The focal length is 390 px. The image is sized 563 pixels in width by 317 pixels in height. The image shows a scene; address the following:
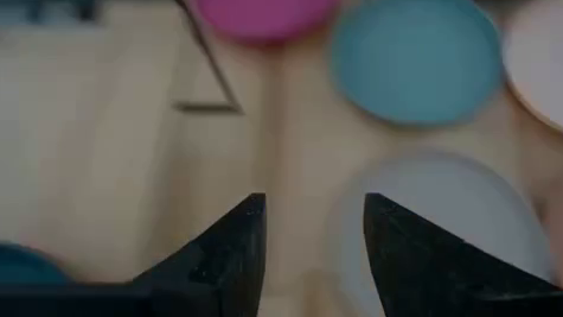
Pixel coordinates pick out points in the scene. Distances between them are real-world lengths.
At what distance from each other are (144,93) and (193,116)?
74 mm

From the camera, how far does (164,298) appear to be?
0.126 ft

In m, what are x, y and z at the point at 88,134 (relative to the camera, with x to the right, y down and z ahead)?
(-0.221, -0.027, 0.440)

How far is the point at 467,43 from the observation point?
0.418 meters

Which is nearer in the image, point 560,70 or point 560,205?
point 560,205

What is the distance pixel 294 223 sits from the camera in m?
0.370

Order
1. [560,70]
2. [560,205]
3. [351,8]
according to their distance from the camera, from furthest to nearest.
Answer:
1. [351,8]
2. [560,70]
3. [560,205]

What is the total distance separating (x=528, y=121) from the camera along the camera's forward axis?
14.92 inches

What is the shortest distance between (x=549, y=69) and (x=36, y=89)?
1.949 feet

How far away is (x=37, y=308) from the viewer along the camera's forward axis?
0.035 m

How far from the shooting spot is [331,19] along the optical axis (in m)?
0.458

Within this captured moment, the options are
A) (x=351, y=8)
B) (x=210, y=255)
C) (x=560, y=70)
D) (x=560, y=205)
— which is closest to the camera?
(x=210, y=255)

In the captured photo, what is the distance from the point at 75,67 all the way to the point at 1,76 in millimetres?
100

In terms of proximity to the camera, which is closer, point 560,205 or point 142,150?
point 560,205

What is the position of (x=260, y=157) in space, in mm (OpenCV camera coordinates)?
(-22, -1, 401)

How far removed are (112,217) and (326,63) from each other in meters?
0.285

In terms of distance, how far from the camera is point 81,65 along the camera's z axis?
0.480 meters

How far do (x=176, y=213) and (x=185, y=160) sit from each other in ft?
0.186

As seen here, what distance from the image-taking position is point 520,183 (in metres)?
0.357

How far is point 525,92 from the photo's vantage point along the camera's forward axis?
15.31 inches

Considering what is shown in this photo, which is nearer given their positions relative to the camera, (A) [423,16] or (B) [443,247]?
(B) [443,247]

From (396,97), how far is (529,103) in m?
0.131

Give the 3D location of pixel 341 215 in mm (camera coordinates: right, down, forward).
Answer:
(58, 54, 367)
